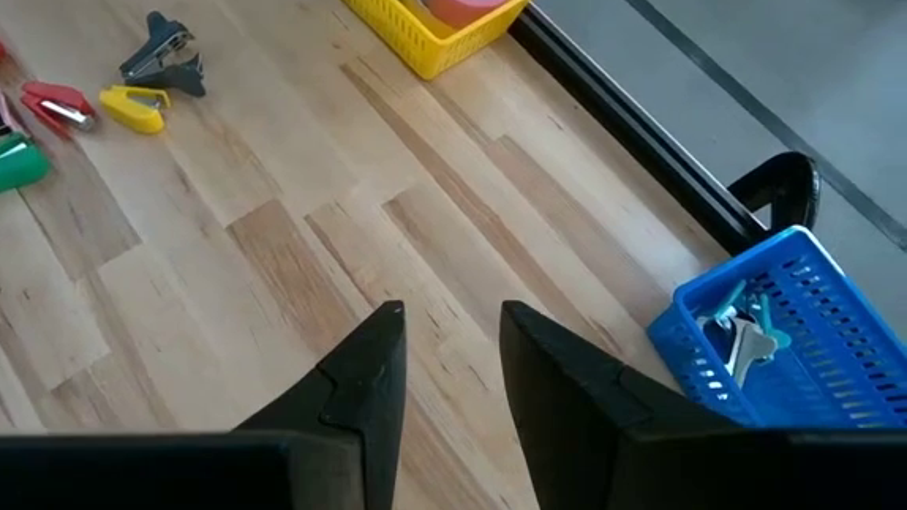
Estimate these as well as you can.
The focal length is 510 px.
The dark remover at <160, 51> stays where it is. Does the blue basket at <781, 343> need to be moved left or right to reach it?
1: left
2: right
1
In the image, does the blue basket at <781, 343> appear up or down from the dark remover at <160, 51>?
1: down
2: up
1
